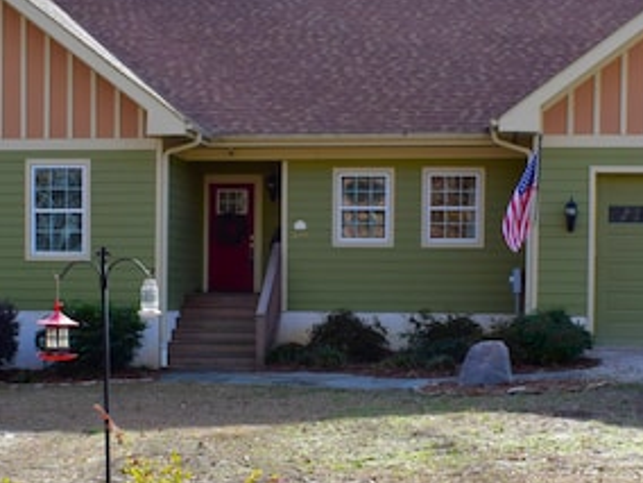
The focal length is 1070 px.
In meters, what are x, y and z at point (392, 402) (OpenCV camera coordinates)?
(0.76, 1.72, 11.39)

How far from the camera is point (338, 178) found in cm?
1588

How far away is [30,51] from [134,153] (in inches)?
80.7

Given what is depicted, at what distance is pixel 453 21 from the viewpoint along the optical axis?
18.2m

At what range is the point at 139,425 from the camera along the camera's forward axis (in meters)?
10.3

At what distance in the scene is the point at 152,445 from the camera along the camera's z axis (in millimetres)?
9078

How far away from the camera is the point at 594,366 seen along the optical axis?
43.0 ft

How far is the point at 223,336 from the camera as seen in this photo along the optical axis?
1559 centimetres

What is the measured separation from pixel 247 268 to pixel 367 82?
3.56 meters

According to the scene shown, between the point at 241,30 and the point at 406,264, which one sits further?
the point at 241,30

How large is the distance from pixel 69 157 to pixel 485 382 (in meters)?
6.82

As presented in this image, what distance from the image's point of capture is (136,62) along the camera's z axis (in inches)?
671

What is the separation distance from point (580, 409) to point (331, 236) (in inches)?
247

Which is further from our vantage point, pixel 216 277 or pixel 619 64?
pixel 216 277

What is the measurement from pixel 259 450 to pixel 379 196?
24.8 ft

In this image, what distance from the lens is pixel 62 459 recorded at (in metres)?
8.72

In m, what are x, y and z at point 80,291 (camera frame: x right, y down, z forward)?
(-3.41, 0.71, 15.20)

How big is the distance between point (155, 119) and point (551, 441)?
301 inches

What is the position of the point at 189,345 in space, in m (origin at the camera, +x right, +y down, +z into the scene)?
(-1.92, 1.51, 15.51)

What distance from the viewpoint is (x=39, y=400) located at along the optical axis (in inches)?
493
